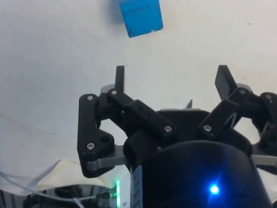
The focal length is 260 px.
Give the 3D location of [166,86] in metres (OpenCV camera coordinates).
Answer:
(0.051, -0.041, 0.492)

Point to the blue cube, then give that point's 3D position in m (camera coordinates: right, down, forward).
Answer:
(140, 17), at (0.002, -0.119, 0.346)

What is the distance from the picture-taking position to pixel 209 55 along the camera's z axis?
454 mm

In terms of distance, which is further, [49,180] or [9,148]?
[49,180]

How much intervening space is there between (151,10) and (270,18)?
0.676 feet

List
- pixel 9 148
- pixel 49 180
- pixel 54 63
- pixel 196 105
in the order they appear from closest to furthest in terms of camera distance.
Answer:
pixel 54 63, pixel 196 105, pixel 9 148, pixel 49 180

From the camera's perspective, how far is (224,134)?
5.48 inches

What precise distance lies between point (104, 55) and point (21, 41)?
12.7cm

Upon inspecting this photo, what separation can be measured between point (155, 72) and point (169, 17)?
10.1 cm

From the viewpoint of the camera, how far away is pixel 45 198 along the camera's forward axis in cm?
69.4

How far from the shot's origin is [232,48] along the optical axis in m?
0.449

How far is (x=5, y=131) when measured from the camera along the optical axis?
53.8cm

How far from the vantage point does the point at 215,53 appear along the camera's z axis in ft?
1.487

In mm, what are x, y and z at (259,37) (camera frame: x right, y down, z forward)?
(198, -118, 439)

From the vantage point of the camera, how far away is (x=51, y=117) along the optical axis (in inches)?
20.53

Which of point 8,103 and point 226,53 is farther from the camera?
point 8,103

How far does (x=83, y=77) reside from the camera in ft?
1.521

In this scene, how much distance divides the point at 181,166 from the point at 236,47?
38.9 cm
